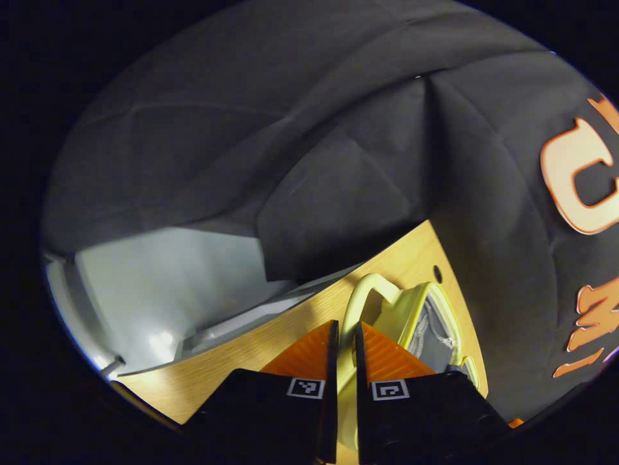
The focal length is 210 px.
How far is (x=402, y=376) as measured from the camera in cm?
6.8

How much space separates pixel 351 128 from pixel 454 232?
1.744ft

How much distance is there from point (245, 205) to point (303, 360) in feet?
3.10

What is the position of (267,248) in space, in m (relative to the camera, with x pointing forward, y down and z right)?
(1.242, 0.107, -0.261)

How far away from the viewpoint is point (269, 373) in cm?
7.3

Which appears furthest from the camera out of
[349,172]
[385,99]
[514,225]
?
[349,172]

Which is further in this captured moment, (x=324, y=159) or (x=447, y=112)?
(x=324, y=159)

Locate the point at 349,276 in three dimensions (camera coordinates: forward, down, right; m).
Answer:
(0.290, 0.073, 0.056)

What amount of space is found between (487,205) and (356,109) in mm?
538

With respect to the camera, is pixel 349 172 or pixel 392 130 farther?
pixel 349 172

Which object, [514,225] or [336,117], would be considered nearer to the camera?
[514,225]

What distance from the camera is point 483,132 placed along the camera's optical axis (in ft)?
1.20

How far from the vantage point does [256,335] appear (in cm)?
18.2

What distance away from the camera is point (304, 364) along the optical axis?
8.8 cm

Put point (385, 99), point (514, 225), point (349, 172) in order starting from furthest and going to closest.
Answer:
point (349, 172)
point (385, 99)
point (514, 225)

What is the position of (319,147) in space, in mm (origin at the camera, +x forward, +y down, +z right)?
(704, -354, 25)

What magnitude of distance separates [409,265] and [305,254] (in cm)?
67.1

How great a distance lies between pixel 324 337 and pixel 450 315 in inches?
12.14

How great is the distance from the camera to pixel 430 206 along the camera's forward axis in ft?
2.02

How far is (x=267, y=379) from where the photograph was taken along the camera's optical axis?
0.224ft

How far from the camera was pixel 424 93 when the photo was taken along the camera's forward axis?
0.44 metres

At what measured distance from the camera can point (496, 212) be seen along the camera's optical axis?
1.365ft

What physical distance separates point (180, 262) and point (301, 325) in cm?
101.3
